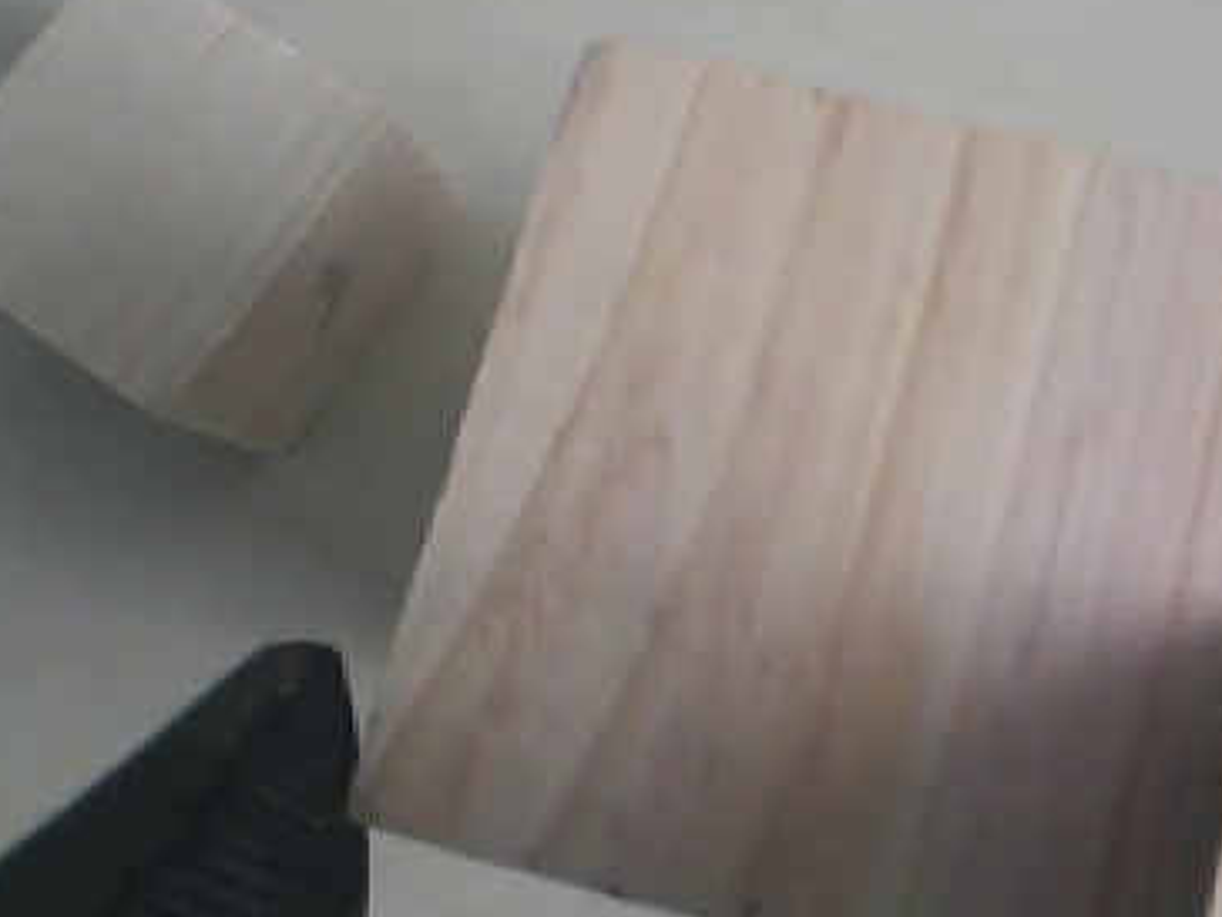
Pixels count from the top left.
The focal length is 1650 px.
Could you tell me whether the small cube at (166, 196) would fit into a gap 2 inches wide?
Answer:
No
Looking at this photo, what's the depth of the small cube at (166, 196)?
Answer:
0.222 metres
